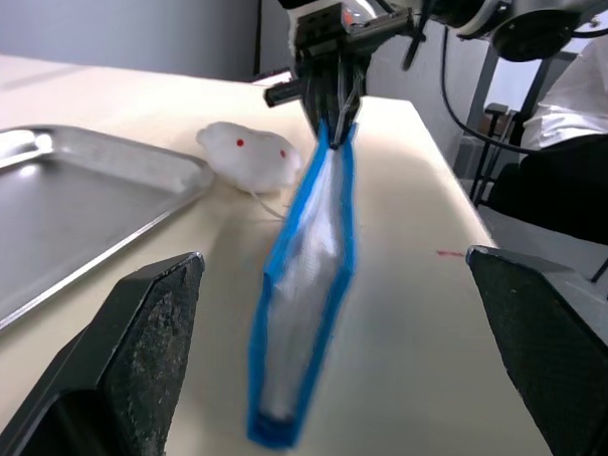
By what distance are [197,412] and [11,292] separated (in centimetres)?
12.9

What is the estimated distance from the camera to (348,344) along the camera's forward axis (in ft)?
0.643

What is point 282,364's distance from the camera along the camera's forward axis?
0.144 m

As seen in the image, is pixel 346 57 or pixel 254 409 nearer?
pixel 254 409

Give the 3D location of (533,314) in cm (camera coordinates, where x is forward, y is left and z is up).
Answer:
(7.6, -4.4, -1.7)

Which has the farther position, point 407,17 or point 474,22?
point 474,22

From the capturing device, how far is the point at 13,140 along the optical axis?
33.8cm

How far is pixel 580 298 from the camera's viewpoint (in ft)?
0.223

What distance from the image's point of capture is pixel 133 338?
6.3 centimetres

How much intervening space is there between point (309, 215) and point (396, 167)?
261 millimetres

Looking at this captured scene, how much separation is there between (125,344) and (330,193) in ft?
0.472

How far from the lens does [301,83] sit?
0.268 m

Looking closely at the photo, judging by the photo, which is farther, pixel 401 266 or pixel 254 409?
pixel 401 266

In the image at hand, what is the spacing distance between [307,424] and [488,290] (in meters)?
0.099

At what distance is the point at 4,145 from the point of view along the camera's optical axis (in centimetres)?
33.2

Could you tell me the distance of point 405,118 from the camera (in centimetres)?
58.6

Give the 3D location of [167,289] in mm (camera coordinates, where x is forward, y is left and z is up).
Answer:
(78, 27, -12)
